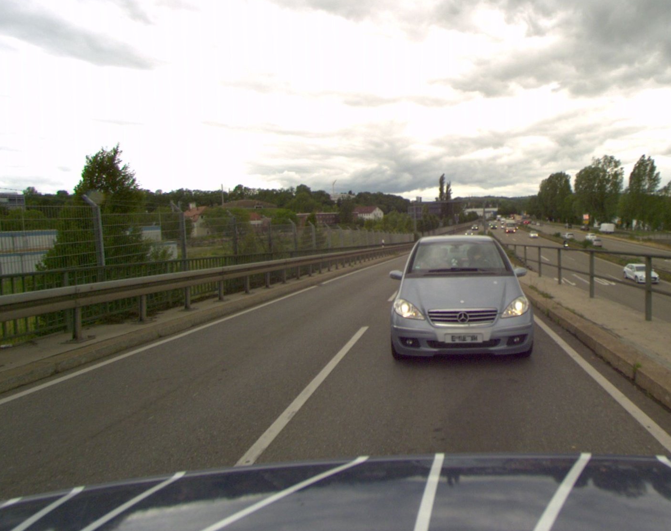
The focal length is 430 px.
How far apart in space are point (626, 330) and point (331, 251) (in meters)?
17.7

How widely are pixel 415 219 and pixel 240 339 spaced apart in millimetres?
59445

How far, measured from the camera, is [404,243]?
4983cm

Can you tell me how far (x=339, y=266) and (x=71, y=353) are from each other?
14.8 meters

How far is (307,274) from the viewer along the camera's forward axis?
1930 cm

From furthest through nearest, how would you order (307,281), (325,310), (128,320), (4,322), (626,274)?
(626,274) > (307,281) > (325,310) > (128,320) > (4,322)

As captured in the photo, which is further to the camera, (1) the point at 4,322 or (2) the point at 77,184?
(2) the point at 77,184

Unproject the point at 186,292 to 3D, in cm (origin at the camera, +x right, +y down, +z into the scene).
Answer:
(-278, 51, 967)

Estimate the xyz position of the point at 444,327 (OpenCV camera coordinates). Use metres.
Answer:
(1.26, 0.71, 4.82)

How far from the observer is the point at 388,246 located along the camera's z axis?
116 feet

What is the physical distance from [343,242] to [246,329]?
1752 centimetres

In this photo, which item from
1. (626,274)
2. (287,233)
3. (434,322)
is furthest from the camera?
(626,274)

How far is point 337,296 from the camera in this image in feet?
43.0

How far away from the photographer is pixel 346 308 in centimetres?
1070

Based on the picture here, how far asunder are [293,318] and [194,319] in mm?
1880

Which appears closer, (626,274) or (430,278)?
(430,278)

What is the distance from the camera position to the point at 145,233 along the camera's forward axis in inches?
402

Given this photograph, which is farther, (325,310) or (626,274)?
(626,274)

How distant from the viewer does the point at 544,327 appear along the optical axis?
7016 millimetres

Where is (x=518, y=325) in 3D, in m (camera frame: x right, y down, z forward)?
(2.16, 0.72, 4.79)

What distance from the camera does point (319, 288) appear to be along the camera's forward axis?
1544cm

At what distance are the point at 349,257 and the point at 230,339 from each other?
598 inches

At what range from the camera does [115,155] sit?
1258cm
